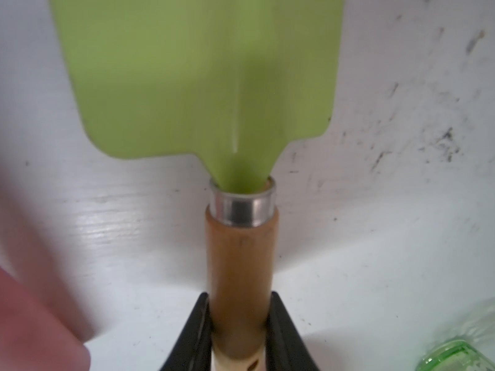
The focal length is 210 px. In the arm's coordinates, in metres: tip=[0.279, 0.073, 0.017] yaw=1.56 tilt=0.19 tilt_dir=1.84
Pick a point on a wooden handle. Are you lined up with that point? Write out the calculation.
Wooden handle: at (240, 340)
Going straight down, the gripper lands at: (237, 302)
Error right in the picture ≈ -0.003 m
Error up in the picture ≈ 0.008 m, after correcting for the viewing angle (in raw pixels, the point is below the landing spot)
Picture right, in the arm's axes = (cos(yaw), sin(yaw)) = (cos(1.56), sin(1.56)) = (0.011, 1.000)
Picture up, in the arm's axes = (-sin(yaw), cos(yaw)) = (-1.000, 0.011)
Move = error right × picture right + error up × picture up = -0.003 × (0.011, 1.000) + 0.008 × (-1.000, 0.011) = (-0.008, -0.003) m
Target = tip + move = (0.279, 0.073) + (-0.008, -0.003) = (0.271, 0.070) m
Length of the move = √((-0.008)² + (-0.003)²) = 0.009 m
Lined up (within 0.02 m)? 0.009 < 0.02, so yes
